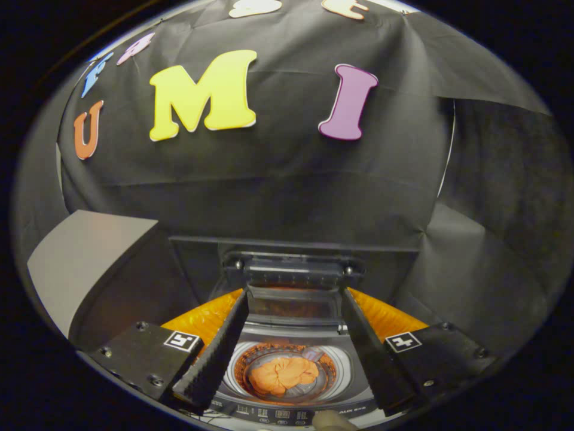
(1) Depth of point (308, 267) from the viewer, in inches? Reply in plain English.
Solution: The estimated depth of point (308, 267) from the camera is 8.6 inches.
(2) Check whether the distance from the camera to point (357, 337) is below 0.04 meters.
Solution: No.
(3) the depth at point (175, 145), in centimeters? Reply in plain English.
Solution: Point (175, 145) sits 48.4 centimeters from the camera.
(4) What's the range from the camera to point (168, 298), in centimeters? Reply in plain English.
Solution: Point (168, 298) has a depth from the camera of 28.5 centimeters.
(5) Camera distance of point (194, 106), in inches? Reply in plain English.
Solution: Relative to the camera, point (194, 106) sits at a depth of 16.1 inches.
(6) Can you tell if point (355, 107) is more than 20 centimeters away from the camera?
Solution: Yes.
